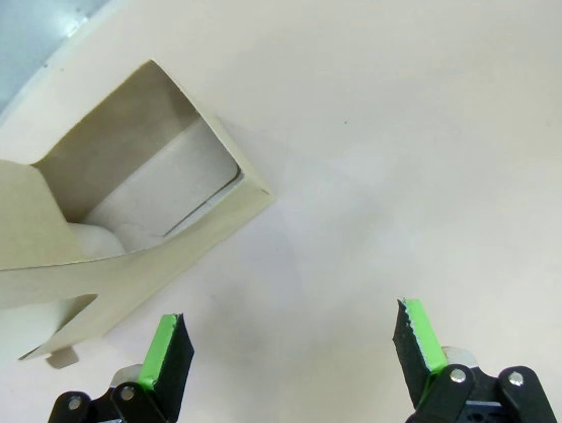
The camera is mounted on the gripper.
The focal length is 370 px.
Q: The point at (x=551, y=118) or the point at (x=118, y=78), farther from camera?
A: point at (x=118, y=78)
Q: Depth reading at the point at (x=136, y=65)? Measure in cm. Roughly is fine.
A: 27
Q: Looking at this photo, what's the depth of the point at (x=49, y=360)? Measure in cm. Roughly is fine.
A: 25
Q: what depth is the point at (x=155, y=395) at
Measure in cm. Roughly is fine.
A: 9
Q: Tell me if the point at (x=160, y=3) is beyond 50 cm from the camera. (yes/no)
A: No
Q: What's the distance to the point at (x=464, y=409) from the camera position? Measure in cm. Roughly is fine.
A: 8
